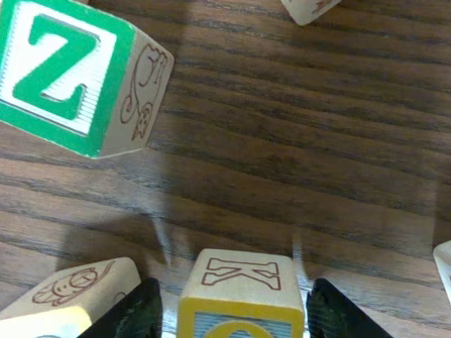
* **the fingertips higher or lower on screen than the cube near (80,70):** lower
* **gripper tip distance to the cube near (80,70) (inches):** 2.8
